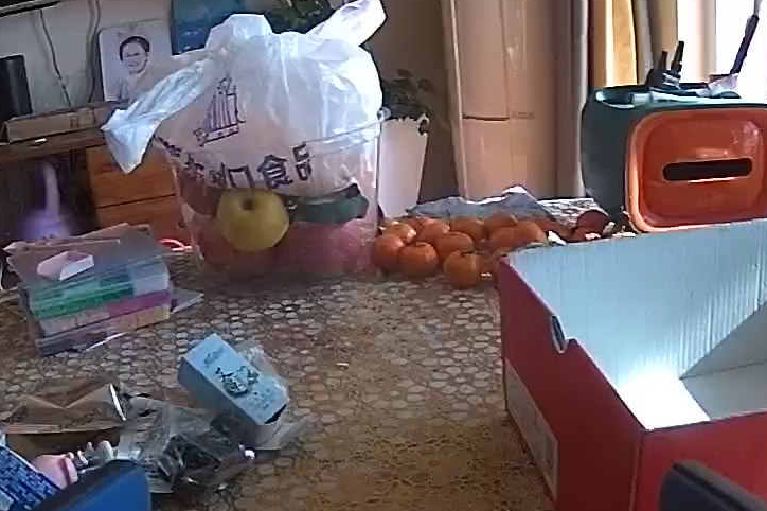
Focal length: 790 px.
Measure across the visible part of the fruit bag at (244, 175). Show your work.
Physical size ≈ 24.9 cm
Edges: (244, 14), (244, 276)
Apparent size = 276 - 14 = 262 px
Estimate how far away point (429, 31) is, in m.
1.978
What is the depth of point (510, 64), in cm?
182.1
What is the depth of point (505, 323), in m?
0.474
